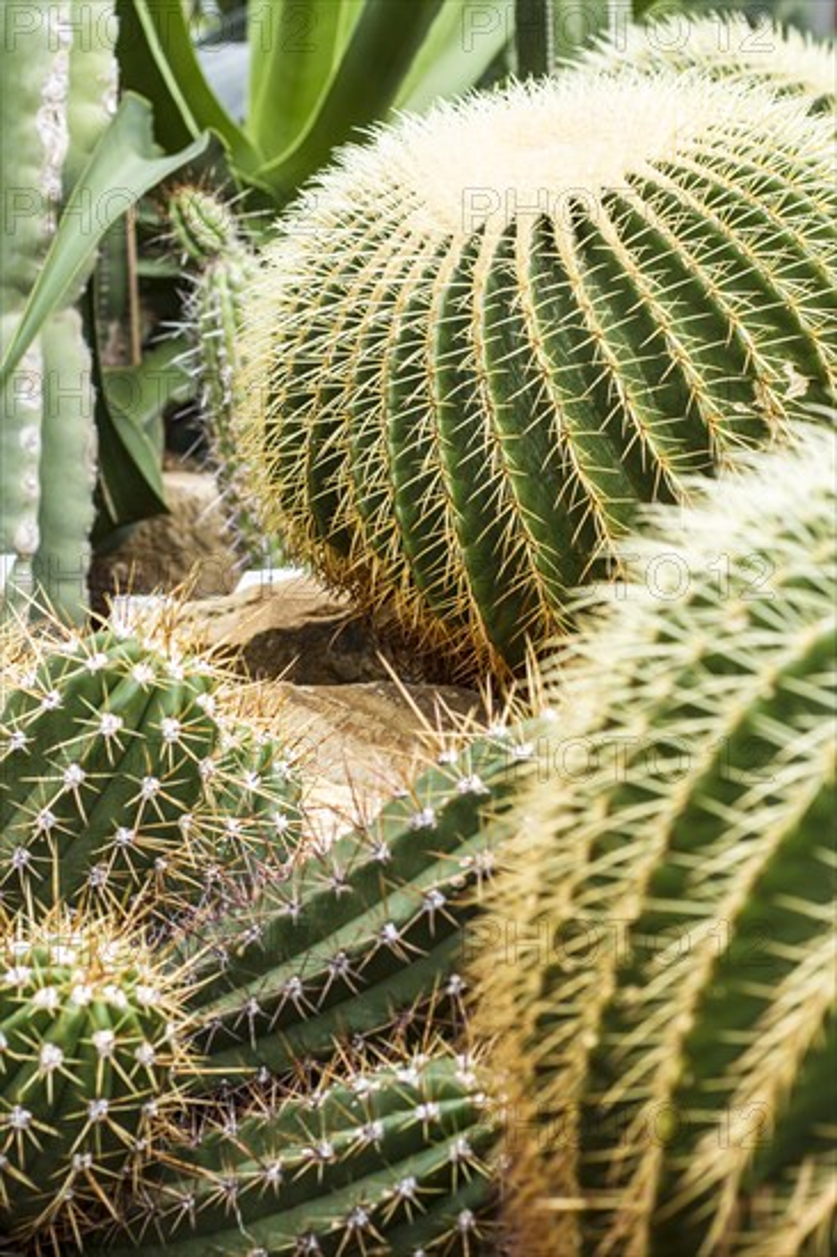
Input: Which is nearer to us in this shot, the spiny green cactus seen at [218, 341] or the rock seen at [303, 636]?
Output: The rock is closest.
